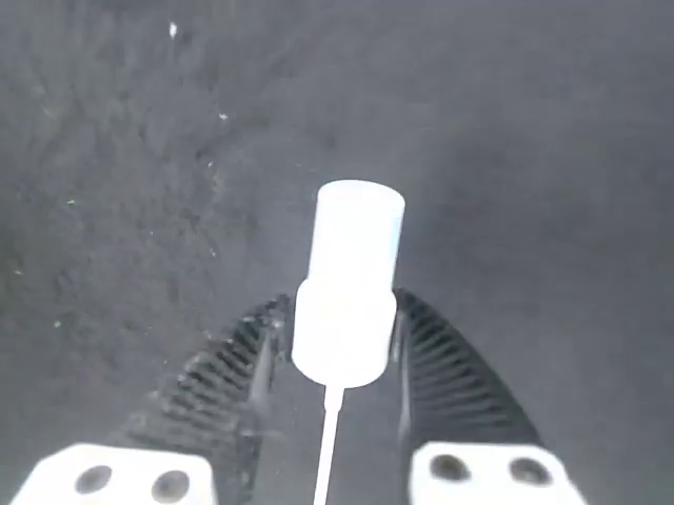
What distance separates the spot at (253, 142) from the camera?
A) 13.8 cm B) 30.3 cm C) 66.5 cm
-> A)
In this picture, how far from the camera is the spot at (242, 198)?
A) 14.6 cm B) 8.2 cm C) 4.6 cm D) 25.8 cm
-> A)
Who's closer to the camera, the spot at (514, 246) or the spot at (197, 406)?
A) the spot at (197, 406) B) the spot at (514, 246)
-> A)
